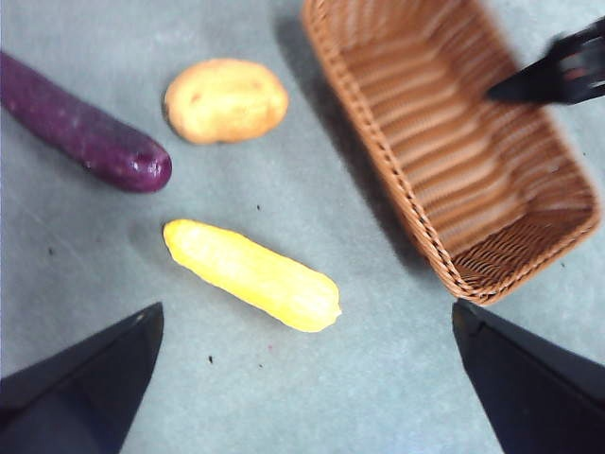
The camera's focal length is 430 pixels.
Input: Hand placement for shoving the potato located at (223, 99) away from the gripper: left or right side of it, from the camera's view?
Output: Right.
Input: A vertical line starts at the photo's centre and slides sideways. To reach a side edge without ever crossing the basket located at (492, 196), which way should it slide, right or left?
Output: Left.
